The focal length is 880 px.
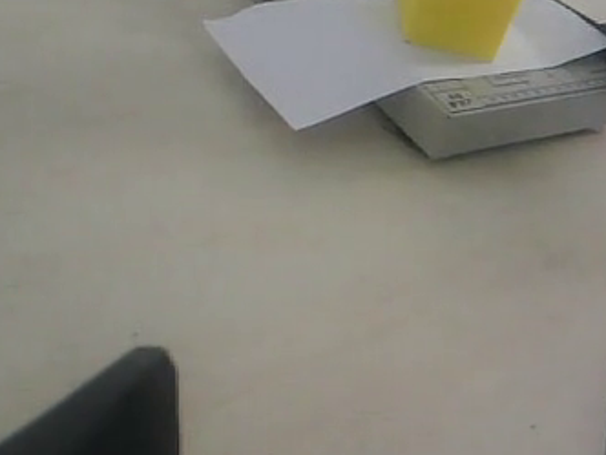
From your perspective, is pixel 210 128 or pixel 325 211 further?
pixel 210 128

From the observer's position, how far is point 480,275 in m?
0.442

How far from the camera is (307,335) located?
38.6 cm

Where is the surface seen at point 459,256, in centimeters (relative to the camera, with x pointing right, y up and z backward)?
(8.1, -1.5, -45.0)

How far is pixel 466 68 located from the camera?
0.529 meters

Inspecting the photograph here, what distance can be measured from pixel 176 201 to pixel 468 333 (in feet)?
0.502

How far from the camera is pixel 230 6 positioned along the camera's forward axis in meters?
0.592

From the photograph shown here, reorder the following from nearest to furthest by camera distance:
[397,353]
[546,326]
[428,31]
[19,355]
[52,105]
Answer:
[19,355] → [397,353] → [546,326] → [52,105] → [428,31]

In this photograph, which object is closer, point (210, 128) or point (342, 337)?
point (342, 337)

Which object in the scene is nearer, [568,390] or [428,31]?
[568,390]

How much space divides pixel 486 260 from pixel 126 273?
182 mm

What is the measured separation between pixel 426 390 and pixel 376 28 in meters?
0.251

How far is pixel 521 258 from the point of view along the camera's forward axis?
0.461 meters

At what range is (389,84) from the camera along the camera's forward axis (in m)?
0.499

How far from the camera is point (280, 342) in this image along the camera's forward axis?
0.378 metres

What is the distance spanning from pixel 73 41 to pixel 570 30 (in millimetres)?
331

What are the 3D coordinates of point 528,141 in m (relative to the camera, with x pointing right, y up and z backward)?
(0.145, 0.056, -0.555)

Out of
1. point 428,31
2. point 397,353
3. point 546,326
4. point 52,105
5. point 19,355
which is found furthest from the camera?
point 428,31

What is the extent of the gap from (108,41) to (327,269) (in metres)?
0.205

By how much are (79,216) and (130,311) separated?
6.0cm

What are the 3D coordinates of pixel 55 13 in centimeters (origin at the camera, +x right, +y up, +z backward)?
(-14.2, 12.4, -53.1)

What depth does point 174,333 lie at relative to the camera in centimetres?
37.0

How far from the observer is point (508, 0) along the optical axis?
0.520m
